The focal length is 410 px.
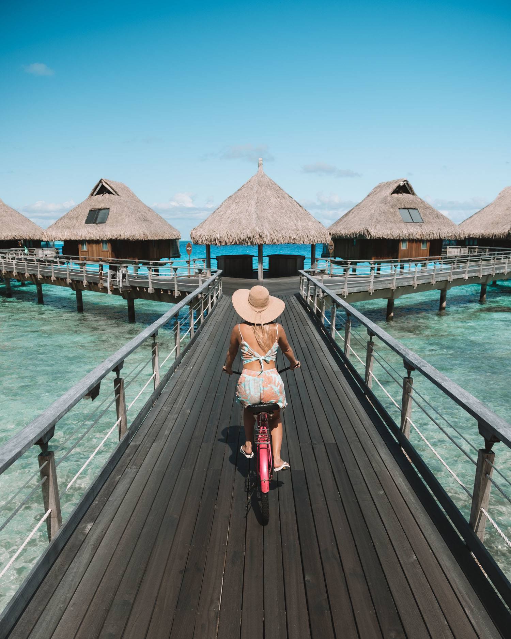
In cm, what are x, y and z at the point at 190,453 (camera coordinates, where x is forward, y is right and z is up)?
(407, -65, -133)

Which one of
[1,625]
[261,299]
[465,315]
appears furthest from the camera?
[465,315]

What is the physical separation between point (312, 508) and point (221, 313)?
878 cm

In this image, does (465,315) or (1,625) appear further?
(465,315)

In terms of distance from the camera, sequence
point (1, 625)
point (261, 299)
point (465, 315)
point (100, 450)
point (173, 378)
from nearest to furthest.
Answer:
1. point (1, 625)
2. point (261, 299)
3. point (173, 378)
4. point (100, 450)
5. point (465, 315)

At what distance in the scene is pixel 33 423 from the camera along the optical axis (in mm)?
2555

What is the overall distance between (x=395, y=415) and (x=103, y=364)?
27.2 ft

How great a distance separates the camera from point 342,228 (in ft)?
85.0

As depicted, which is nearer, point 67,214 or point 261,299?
point 261,299

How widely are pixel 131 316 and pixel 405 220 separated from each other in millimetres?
17025

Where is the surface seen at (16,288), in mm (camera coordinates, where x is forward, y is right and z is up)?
(33094, -19334, 2481)

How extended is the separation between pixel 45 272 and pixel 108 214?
672 centimetres

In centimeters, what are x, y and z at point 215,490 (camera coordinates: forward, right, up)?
(345, -34, -144)

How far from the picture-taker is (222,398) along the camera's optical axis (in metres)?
5.54

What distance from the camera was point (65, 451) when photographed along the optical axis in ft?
28.5

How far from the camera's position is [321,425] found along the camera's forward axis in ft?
15.4

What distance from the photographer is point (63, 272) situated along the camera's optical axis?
2073 centimetres

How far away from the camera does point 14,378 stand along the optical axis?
12523mm

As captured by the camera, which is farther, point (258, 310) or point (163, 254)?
point (163, 254)

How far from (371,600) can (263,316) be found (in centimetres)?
200

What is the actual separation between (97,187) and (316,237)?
17.2 m

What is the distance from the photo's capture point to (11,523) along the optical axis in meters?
6.38

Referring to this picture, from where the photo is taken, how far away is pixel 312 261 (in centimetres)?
2205
